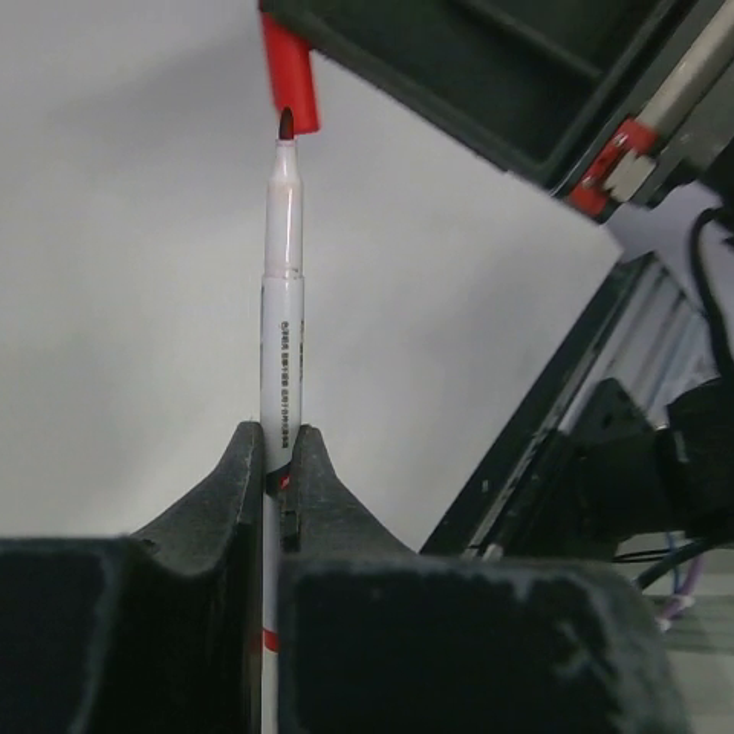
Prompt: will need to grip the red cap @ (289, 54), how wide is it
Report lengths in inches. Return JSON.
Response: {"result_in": 0.4}

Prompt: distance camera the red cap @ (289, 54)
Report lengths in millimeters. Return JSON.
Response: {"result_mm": 150}

